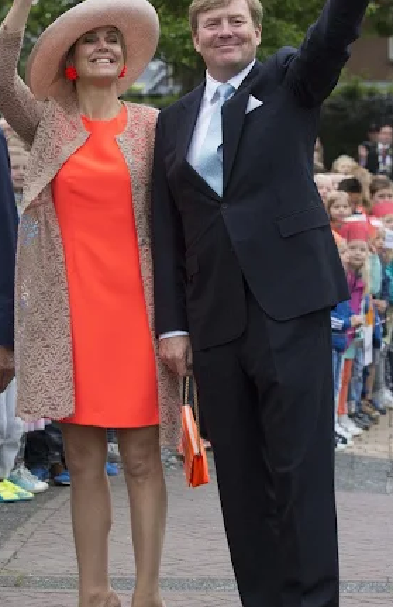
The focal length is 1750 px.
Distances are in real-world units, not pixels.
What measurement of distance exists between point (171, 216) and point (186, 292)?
26 centimetres

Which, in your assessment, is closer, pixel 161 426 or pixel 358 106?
pixel 161 426

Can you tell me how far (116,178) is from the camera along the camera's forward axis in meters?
5.80

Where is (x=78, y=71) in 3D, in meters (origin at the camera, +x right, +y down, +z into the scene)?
(-0.40, -0.79, 5.95)

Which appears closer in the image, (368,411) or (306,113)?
(306,113)

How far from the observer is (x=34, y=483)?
29.6 ft

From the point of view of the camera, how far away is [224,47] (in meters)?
5.66

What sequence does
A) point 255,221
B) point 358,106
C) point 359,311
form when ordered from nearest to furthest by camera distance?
point 255,221 → point 359,311 → point 358,106

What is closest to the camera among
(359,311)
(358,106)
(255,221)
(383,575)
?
(255,221)

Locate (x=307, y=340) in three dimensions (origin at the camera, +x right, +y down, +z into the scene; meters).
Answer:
(0.35, 0.12, 5.56)

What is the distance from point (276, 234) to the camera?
5548 millimetres

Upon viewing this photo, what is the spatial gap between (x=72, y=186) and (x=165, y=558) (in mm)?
2362

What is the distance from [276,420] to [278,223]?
2.06 feet

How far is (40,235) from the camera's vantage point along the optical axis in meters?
5.87

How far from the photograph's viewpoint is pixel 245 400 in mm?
5689

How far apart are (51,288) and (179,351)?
49 centimetres

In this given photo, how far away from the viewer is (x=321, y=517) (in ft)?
18.4

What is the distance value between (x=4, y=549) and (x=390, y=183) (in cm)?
664

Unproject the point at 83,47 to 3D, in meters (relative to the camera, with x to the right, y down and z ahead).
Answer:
(-0.38, -0.87, 5.95)

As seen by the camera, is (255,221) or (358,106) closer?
(255,221)

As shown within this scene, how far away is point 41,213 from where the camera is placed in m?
5.86

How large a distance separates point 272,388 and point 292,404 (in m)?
0.08

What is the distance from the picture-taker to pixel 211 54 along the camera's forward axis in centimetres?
567
